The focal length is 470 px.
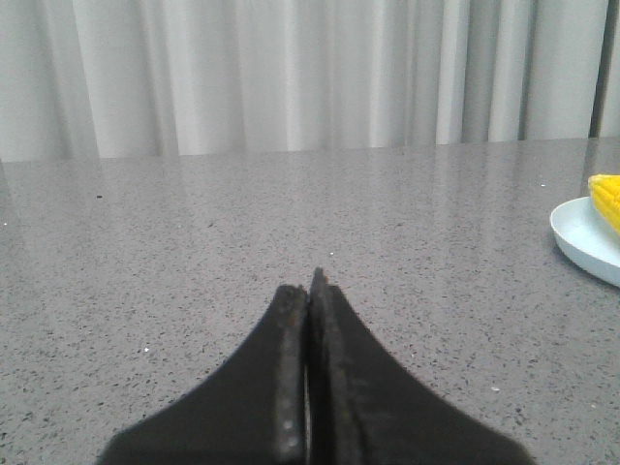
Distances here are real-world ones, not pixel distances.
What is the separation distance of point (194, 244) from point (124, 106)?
42.9cm

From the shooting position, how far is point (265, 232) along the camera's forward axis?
1.438 ft

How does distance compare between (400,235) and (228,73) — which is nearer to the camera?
(400,235)

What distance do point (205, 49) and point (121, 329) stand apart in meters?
0.525

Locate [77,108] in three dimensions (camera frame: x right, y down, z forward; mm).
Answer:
(-371, -163, 759)

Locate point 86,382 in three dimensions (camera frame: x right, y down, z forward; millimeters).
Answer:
(-119, 91, 254)

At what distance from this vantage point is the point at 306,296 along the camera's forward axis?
0.117 m

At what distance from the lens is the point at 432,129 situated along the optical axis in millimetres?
767

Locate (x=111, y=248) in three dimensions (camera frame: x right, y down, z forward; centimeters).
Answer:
(-17.5, 3.3, 42.0)

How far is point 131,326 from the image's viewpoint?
30.1 cm

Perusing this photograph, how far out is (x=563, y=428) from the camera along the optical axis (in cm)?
21.1

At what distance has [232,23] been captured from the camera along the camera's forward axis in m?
0.722

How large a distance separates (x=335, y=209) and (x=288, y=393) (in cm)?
42.0

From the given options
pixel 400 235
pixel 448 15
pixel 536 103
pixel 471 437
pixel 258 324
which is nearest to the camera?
pixel 471 437

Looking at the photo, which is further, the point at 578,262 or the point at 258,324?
the point at 578,262

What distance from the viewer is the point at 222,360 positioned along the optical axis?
10.44 inches

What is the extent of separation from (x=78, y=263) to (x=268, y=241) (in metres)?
0.156

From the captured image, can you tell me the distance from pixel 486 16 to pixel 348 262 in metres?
0.532

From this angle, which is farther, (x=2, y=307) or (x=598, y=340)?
(x=2, y=307)

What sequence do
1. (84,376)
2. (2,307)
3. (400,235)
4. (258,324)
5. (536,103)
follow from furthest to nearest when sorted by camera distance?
1. (536,103)
2. (400,235)
3. (2,307)
4. (84,376)
5. (258,324)

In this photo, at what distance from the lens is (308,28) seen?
2.331 ft

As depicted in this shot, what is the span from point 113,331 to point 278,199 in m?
0.263

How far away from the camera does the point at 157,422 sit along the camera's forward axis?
0.062 metres
